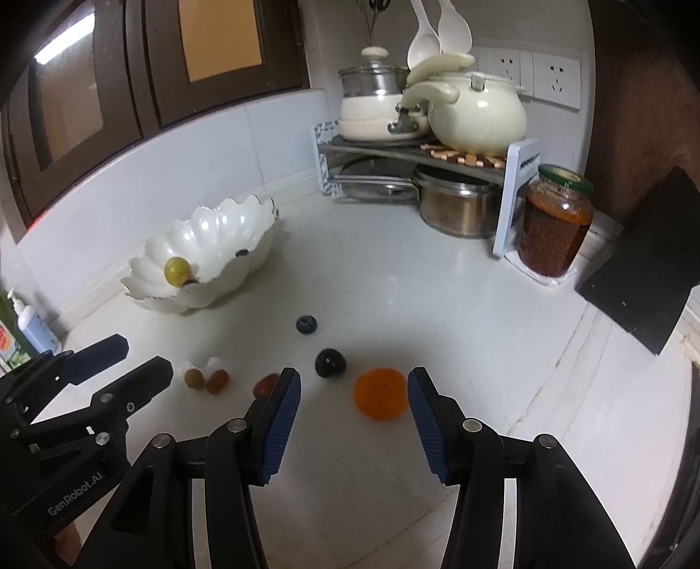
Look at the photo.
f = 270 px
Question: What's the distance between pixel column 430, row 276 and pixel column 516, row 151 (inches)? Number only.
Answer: 7.7

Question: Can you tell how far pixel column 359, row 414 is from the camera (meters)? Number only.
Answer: 0.221

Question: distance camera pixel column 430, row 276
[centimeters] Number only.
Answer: 34.2

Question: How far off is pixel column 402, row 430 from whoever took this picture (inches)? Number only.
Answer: 8.1

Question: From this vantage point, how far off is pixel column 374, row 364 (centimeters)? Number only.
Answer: 25.7

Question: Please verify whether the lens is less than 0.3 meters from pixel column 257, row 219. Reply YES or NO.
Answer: NO.

